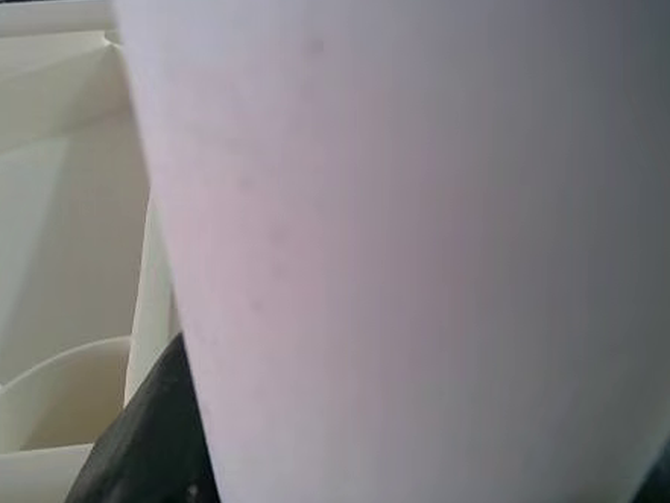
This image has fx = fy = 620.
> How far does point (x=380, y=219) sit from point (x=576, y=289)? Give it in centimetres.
1.6 cm
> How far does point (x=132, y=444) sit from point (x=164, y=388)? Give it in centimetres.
0.7 cm
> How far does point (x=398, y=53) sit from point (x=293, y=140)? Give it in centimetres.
1.0 cm
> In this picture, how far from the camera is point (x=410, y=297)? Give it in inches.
1.9 in
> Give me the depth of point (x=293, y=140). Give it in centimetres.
4.5 cm
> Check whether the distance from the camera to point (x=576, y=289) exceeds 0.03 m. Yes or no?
Yes
